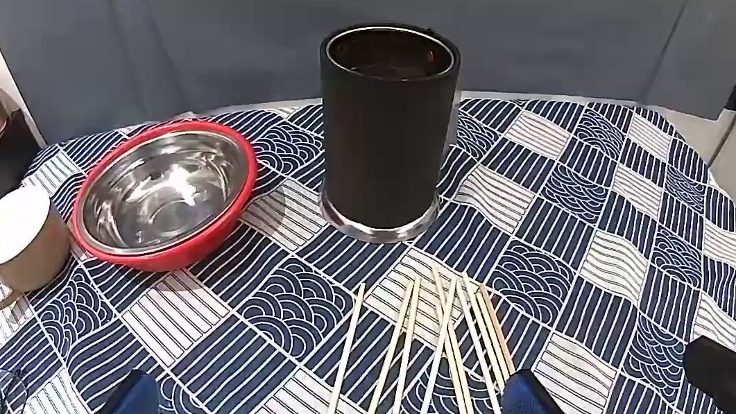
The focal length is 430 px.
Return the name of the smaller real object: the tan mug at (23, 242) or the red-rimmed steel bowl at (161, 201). the tan mug
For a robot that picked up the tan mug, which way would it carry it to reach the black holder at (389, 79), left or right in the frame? right
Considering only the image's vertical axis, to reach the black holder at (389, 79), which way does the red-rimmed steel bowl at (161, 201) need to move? up
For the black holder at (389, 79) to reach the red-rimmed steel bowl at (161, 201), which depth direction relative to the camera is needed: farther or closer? farther
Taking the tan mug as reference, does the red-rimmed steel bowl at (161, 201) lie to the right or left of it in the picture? right
